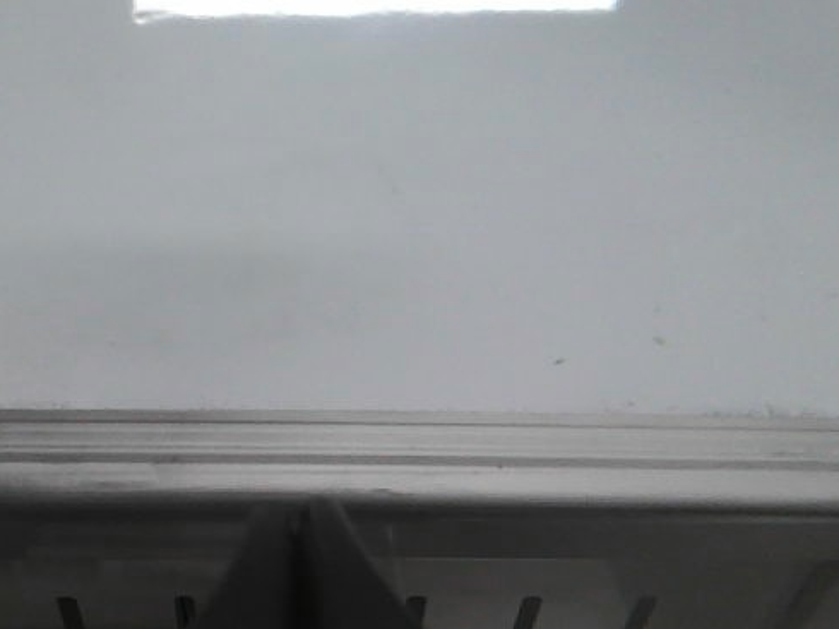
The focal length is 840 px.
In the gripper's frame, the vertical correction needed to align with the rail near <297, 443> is 2 cm down.
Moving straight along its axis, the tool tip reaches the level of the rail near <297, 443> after 8 cm.
